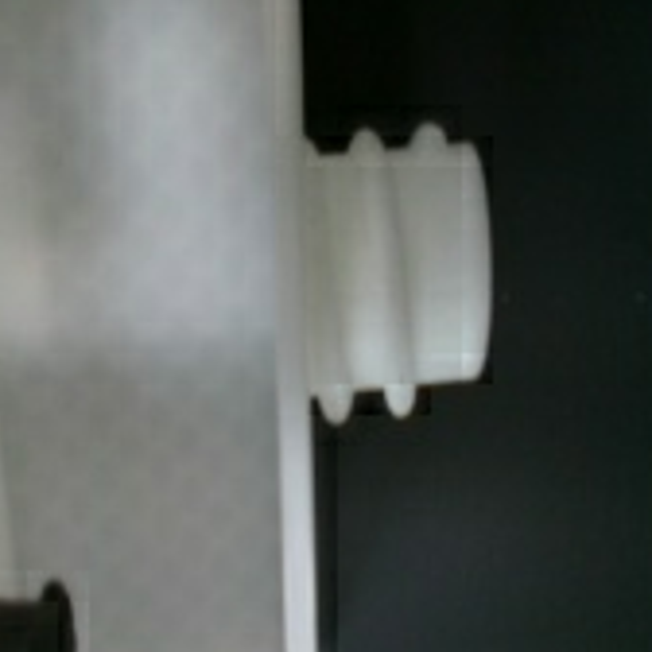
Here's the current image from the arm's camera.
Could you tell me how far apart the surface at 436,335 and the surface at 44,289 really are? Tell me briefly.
Looks like 7.7 cm.

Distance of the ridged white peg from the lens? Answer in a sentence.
That's 8.5 cm.

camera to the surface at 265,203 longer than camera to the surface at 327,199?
Yep.

